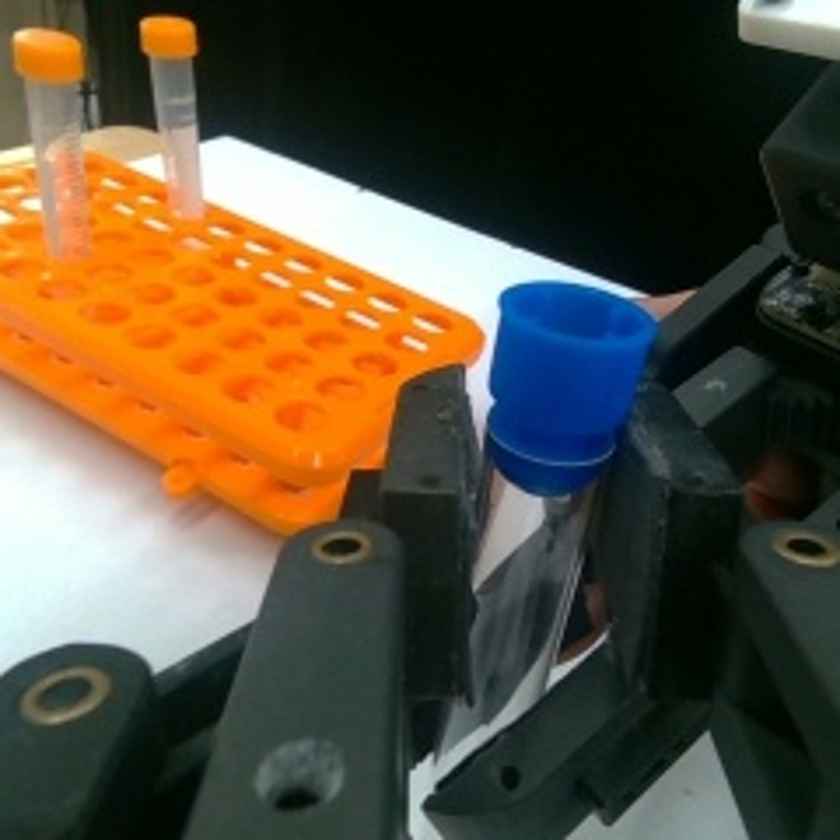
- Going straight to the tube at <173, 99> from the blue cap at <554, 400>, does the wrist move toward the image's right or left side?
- Left.
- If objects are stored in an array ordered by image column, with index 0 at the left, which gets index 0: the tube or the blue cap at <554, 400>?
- The tube.
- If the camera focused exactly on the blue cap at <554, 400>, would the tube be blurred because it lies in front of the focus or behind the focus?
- Behind the focus.
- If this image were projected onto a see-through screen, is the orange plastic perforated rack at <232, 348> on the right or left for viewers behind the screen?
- Right.
